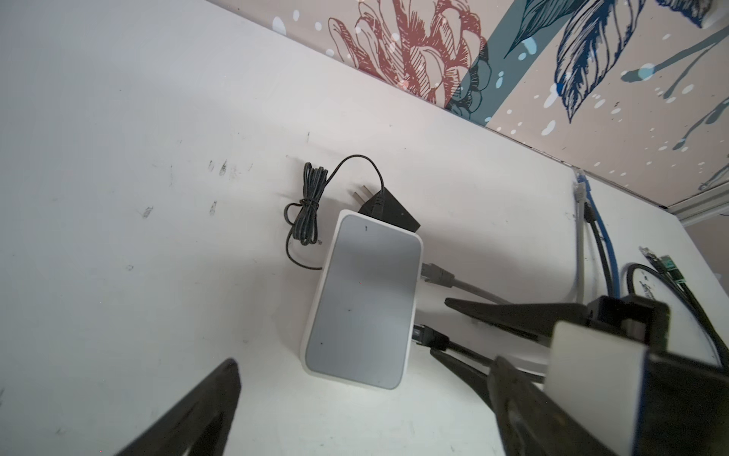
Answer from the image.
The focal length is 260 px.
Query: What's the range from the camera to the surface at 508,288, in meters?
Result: 0.278 meters
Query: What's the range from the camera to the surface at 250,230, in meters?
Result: 0.202 meters
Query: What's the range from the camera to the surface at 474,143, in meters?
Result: 0.387 meters
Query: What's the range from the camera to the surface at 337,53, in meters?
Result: 0.383 meters
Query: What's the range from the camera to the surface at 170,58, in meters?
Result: 0.248 meters
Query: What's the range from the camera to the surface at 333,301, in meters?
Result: 0.169 meters
